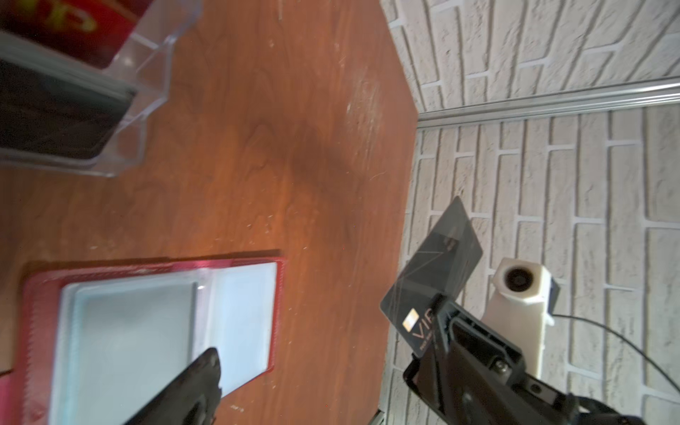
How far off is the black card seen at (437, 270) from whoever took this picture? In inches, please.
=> Its depth is about 6.1 inches.
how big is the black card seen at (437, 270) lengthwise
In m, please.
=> 0.083 meters.
